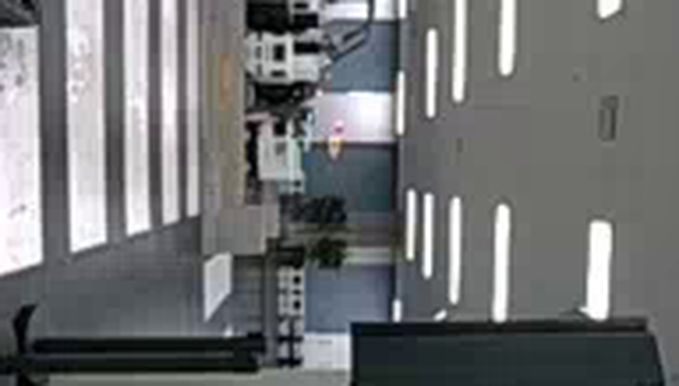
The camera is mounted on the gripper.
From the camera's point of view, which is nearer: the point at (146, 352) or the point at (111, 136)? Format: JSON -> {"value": "point at (146, 352)"}
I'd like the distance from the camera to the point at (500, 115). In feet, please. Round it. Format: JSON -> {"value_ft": 23}
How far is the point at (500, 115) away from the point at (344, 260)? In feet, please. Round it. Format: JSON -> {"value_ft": 19}
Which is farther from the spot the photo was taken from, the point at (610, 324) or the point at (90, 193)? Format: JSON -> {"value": "point at (90, 193)"}
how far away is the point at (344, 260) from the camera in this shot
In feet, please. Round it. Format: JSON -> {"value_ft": 40}
